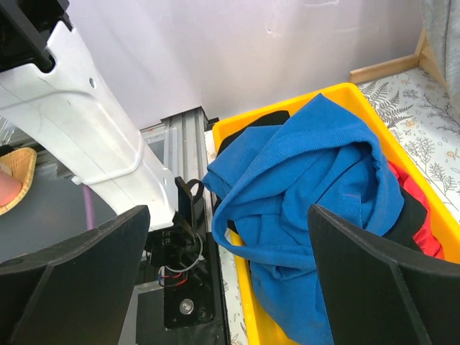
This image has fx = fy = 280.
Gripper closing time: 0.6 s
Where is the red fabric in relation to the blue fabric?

The red fabric is next to the blue fabric, partly under it.

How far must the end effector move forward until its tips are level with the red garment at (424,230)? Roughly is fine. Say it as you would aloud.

seven centimetres

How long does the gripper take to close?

0.6 seconds

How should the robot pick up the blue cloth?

Pinch a raised fold gently and lift it slowly so it doesn't drag other items along.

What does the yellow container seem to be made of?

It seems to be made of plastic.

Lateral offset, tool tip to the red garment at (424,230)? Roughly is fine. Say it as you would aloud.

right by twenty-one centimetres

